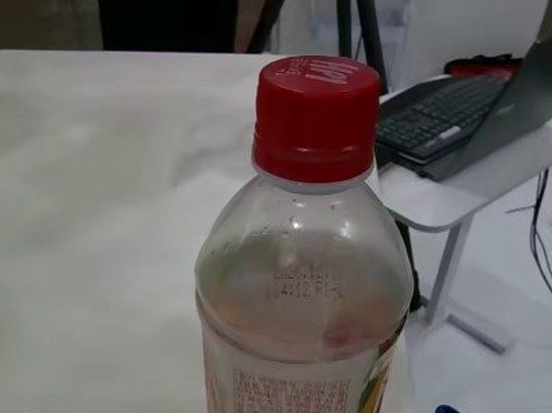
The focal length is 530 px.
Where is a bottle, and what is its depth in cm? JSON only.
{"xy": [303, 302], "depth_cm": 14.0}
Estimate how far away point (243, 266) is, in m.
0.144
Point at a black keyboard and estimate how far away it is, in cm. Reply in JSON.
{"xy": [425, 121], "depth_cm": 95.5}
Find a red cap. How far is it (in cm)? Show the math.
Position in the image: (303, 118)
Opposite edges: (256, 115), (374, 123)
Apparent span = √((374 − 256)² + (123 − 115)²) = 118 px
Real span ≈ 2.9 cm
Depth = focal length × real span ÷ apparent span = 530 × 2.9 ÷ 118 = 13.0 cm
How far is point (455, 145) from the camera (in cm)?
89.4
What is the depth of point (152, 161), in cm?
54.8
